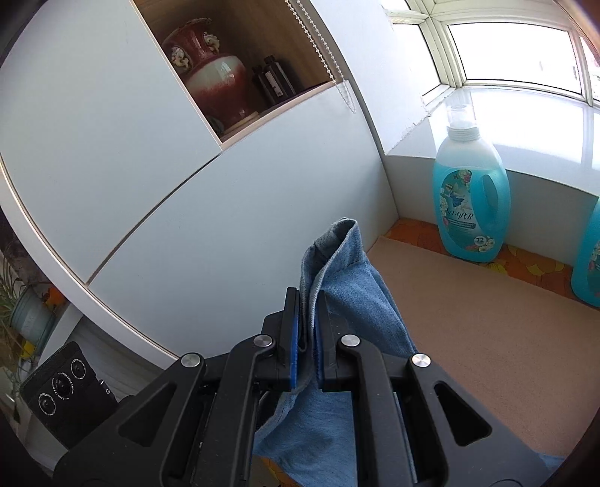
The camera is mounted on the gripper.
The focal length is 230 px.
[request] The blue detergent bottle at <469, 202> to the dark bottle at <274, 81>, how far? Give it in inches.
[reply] 19.0 inches
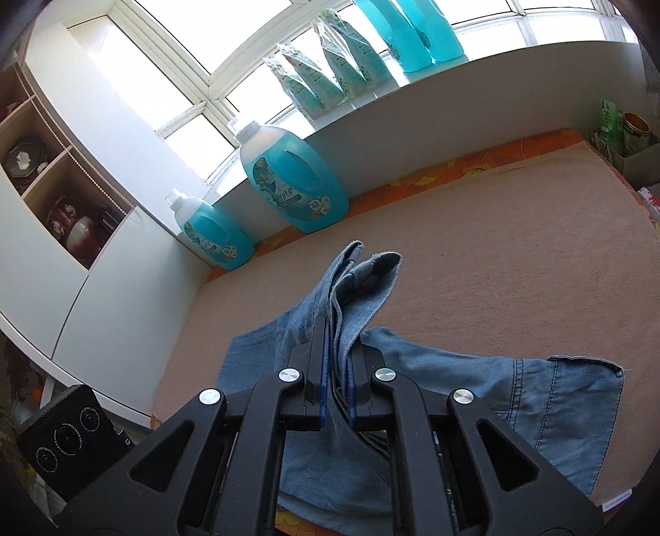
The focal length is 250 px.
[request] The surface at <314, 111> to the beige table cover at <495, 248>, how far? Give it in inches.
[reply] 22.0 inches
